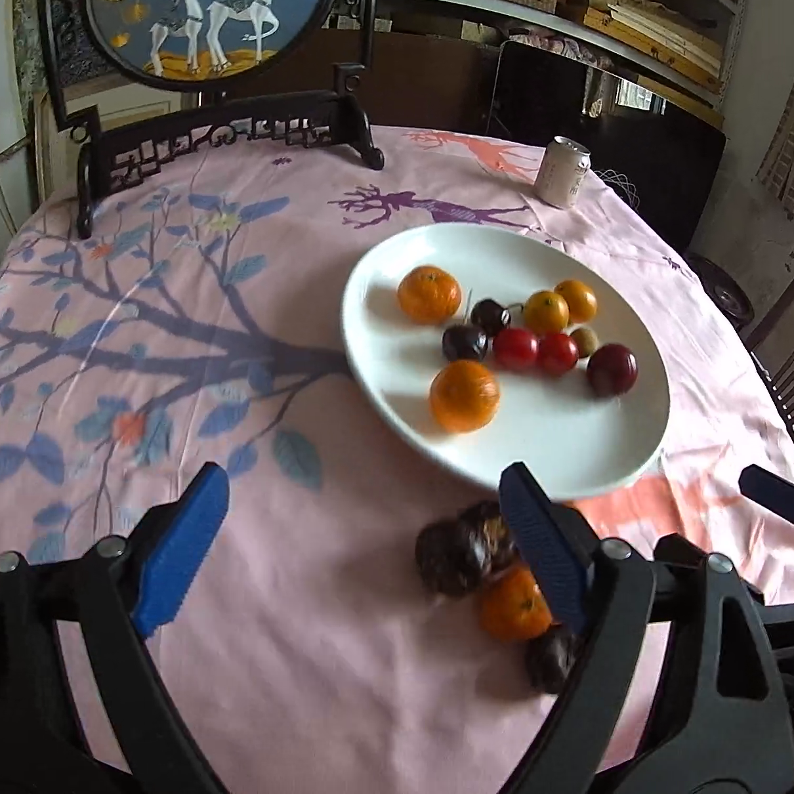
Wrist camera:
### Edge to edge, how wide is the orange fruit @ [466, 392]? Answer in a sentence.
To fit around the orange fruit @ [466, 392], the fingers should spread 4.0 centimetres.

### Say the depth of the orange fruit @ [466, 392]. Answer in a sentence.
From the viewpoint of this photo, the orange fruit @ [466, 392] is 21.4 centimetres away.

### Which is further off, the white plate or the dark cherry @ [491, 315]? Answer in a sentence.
Comparing how far the white plate and the dark cherry @ [491, 315] are from the camera, the farther is the dark cherry.

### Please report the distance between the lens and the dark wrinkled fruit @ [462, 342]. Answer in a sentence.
From the viewpoint of this photo, the dark wrinkled fruit @ [462, 342] is 25.7 centimetres away.

